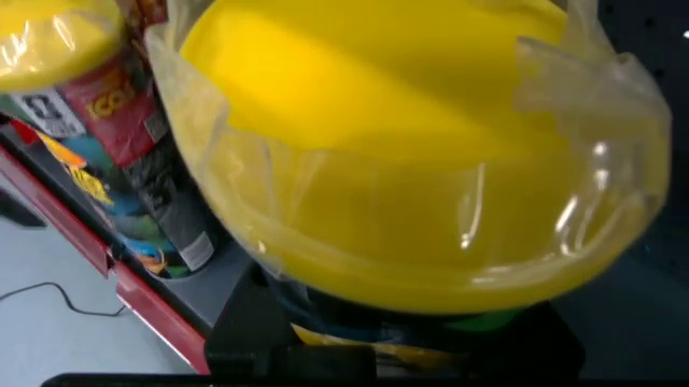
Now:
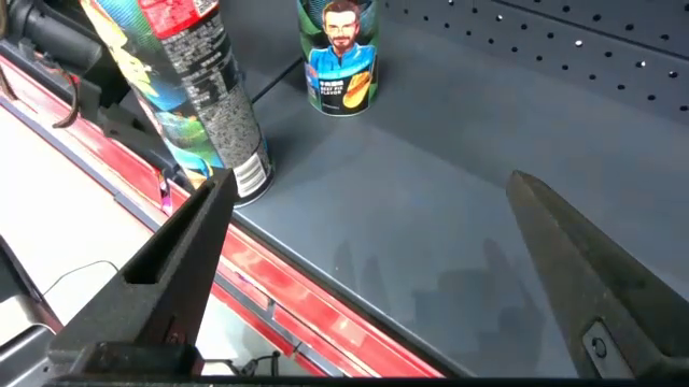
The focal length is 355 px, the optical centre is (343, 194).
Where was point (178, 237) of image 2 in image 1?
on the gripper
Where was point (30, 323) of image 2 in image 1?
out of view
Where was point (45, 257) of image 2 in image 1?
out of view
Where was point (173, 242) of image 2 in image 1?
on the gripper
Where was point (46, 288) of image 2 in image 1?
out of view
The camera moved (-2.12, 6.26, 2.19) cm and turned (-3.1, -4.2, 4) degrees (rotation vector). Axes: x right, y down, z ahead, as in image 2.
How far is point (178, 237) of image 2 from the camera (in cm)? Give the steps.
Match in image 1: it moves with the camera, so can't triangulate
Estimated depth ~ 9.2 cm
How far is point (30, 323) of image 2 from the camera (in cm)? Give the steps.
Match in image 1: out of view, so can't triangulate
Estimated depth ~ 41.2 cm
